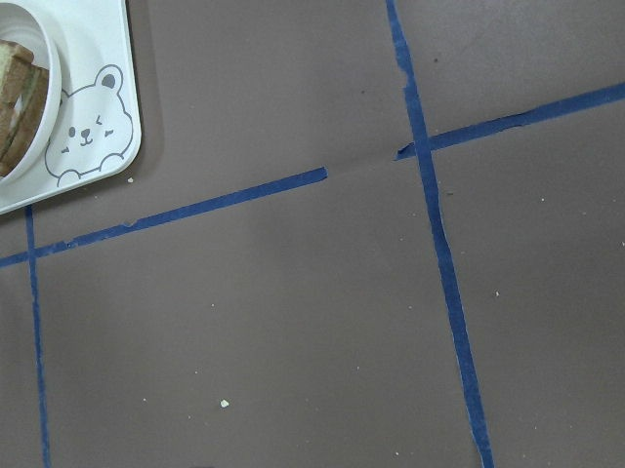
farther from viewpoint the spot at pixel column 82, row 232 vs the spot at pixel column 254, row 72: spot at pixel column 82, row 232
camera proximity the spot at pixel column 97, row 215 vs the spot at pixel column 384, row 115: spot at pixel column 384, row 115
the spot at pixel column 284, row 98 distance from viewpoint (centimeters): 36.3
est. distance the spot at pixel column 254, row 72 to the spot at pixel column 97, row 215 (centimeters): 20.3
